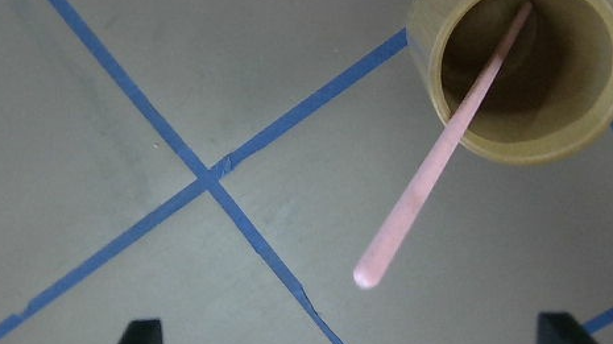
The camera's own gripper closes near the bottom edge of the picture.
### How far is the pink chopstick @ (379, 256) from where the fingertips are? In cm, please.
roughly 3.5 centimeters

